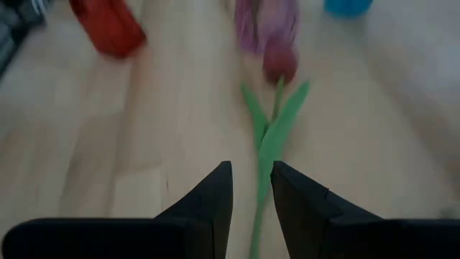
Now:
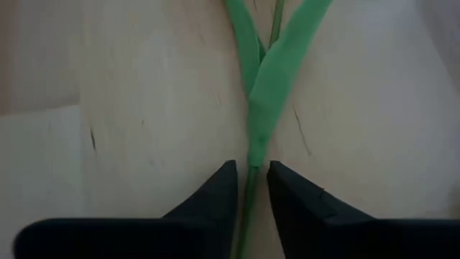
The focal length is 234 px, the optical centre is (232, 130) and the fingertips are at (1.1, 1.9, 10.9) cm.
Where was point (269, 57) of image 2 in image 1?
[270, 129]
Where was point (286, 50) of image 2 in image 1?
[281, 123]
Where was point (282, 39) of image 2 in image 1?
[279, 118]
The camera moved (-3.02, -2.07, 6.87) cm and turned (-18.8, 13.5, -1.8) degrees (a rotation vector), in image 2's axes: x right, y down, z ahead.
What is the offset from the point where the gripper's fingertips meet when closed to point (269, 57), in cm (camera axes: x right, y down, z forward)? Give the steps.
In image 1: (270, 129)
Lens distortion: small
With the camera's turn undone = (270, 129) rotated by (18.8, -13.5, 1.8) degrees = (216, 50)
Parallax in x = 216 - 269 = -53 px
Pixels from centre = 216 - 232 = -16 px
Depth = (focal length · move right - pixels from centre · move ahead) / parallax = (234 · (-3.02) - (-16) · 6.87) / (-53) = (-706.68 - (-109.92)) / (-53) = -596.76 / (-53) = 11.3 cm
Right of the camera = (x - centre x) · depth / focal length = (269 - 232) · 11.3 / 234 = 1.8 cm
Down from the camera = (y - centre y) · depth / focal length = (57 - 130) · 11.3 / 234 = -3.5 cm
Offset = (right, down, depth) - fingertips = (1.8, -3.5, 11.3) - (1.1, 1.9, 10.9) = (0.7, -5.4, 0.4) cm
Between the fingers? no
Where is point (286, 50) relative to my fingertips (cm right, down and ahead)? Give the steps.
In image 1: (281, 123)
Lens distortion: small
With the camera's turn undone = (281, 123) rotated by (18.8, -13.5, 1.8) degrees = (227, 44)
Parallax in x = 227 - 286 = -59 px
Pixels from centre = 227 - 232 = -5 px
Depth = (focal length · move right - pixels from centre · move ahead) / parallax = (234 · (-3.02) - (-5) · 6.87) / (-59) = (-706.68 - (-34.35)) / (-59) = -672.33 / (-59) = 11.4 cm
Right of the camera = (x - centre x) · depth / focal length = (286 - 232) · 11.4 / 234 = 2.6 cm
Down from the camera = (y - centre y) · depth / focal length = (50 - 130) · 11.4 / 234 = -3.9 cm
Offset = (right, down, depth) - fingertips = (2.6, -3.9, 11.4) - (1.1, 1.9, 10.9) = (1.5, -5.8, 0.5) cm
Between the fingers? no
